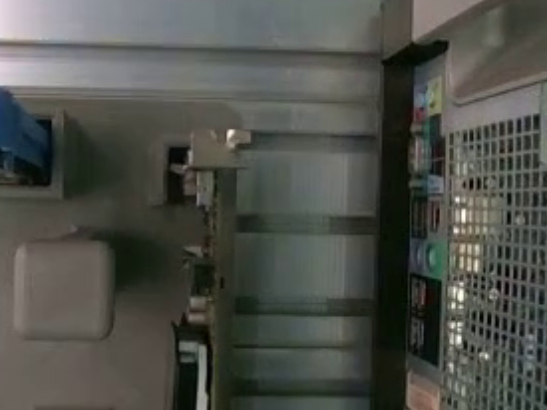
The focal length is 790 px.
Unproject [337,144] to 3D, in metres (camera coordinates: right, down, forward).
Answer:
(0.030, -0.029, 0.387)

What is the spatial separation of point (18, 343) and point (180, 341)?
9.9 centimetres

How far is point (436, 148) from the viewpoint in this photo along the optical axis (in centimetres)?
34.9

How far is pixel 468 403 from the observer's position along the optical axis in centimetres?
31.1

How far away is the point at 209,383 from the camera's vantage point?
11.61 inches

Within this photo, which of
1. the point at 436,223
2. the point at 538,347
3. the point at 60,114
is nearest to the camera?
the point at 538,347

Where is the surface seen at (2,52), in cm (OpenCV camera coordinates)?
(-12.8, -7.2, 36.0)

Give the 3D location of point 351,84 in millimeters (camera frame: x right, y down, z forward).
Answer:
(36, -58, 388)

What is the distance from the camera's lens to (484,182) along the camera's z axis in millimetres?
304

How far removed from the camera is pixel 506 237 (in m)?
0.285

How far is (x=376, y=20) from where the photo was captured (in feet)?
1.277

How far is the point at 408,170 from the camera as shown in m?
0.372

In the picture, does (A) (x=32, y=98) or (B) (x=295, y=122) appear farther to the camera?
(B) (x=295, y=122)

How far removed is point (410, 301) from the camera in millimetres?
371

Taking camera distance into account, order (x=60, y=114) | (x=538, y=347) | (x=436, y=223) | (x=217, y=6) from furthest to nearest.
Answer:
(x=217, y=6) > (x=436, y=223) > (x=60, y=114) > (x=538, y=347)

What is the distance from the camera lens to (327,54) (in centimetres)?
38.6

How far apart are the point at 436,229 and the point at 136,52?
159 mm

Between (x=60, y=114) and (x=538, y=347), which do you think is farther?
(x=60, y=114)

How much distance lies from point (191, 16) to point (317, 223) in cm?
11.6

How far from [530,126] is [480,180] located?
0.038 metres

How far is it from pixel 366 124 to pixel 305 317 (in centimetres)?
9.8
